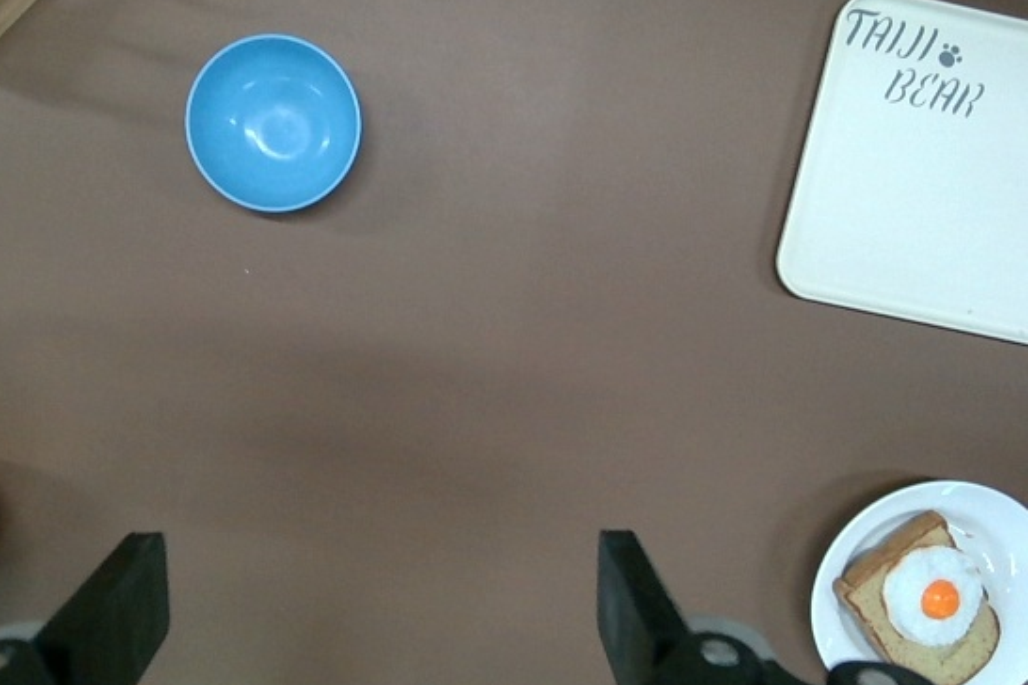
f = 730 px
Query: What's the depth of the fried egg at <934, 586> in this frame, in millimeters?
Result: Approximately 621 millimeters.
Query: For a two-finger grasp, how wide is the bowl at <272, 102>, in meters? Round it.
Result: Close to 0.13 meters.
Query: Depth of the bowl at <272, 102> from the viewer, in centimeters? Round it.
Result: Approximately 59 centimeters.
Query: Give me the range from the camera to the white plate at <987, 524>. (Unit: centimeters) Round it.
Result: It's about 63 centimeters away.
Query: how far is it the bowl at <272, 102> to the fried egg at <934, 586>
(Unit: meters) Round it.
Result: It's about 0.69 meters.
